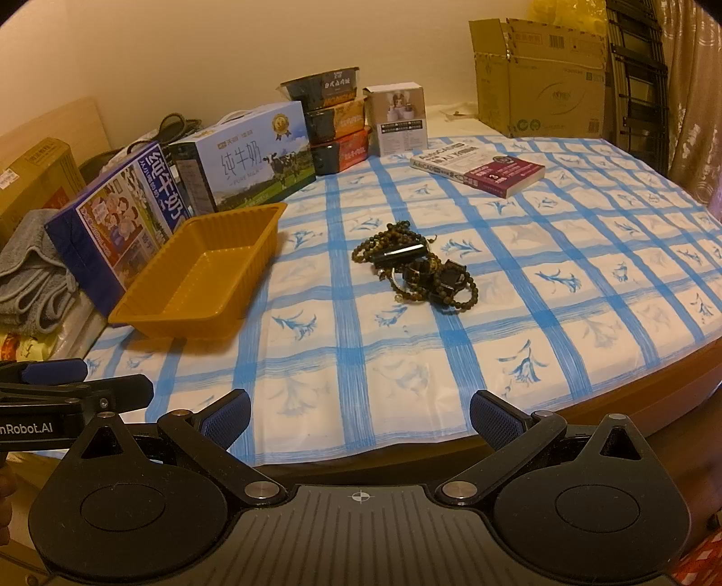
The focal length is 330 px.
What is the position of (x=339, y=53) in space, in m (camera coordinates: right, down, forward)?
(-0.083, -1.038, 1.064)

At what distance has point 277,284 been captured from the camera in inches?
18.34

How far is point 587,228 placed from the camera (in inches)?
18.48

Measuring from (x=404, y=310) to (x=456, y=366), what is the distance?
0.099 meters

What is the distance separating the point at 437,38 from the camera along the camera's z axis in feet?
3.380

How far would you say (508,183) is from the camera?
575 millimetres

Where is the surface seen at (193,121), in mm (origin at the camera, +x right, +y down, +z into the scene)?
(-680, -776, 1091)

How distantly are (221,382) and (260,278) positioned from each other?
0.185m

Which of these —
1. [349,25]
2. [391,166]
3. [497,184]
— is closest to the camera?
[497,184]

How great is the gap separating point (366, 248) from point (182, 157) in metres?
0.405

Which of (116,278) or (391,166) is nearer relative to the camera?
(116,278)

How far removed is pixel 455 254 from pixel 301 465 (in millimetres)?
342

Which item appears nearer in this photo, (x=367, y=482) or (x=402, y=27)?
(x=367, y=482)

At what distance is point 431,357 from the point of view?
33.5 centimetres

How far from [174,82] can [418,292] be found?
142.2 centimetres

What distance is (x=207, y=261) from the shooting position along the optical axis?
0.554 metres

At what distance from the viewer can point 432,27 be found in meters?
0.994

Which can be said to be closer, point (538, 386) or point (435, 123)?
point (538, 386)

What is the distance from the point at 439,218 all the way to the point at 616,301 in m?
0.313

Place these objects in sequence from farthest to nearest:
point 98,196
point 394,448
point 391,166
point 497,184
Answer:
point 391,166
point 497,184
point 98,196
point 394,448

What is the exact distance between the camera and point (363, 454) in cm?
27.7

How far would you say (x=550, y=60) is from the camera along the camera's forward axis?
67.3 centimetres

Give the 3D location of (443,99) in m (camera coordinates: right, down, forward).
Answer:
(0.364, -0.922, 1.226)
